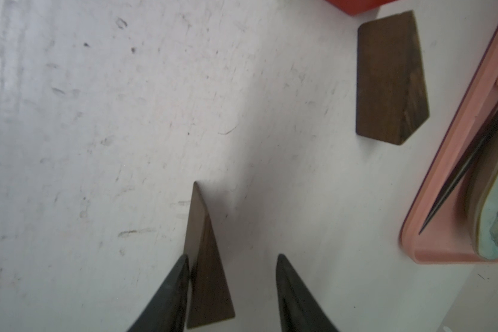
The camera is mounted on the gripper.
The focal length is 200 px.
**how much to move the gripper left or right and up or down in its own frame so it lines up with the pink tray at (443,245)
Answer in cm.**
right by 23.8 cm and down by 10.5 cm

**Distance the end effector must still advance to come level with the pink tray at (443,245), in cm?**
10.0 cm

